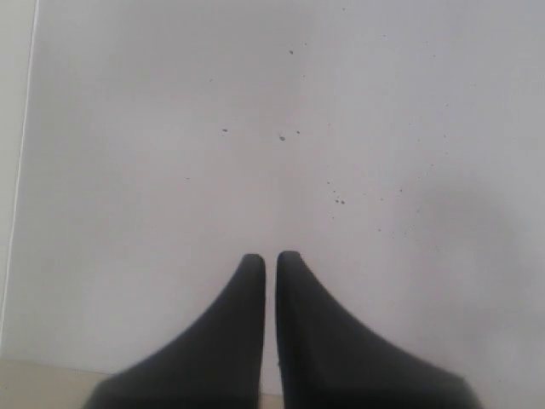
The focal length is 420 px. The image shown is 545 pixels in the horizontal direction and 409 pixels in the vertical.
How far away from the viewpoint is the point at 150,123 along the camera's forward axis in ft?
1.204

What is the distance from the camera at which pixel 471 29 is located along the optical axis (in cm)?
39.3
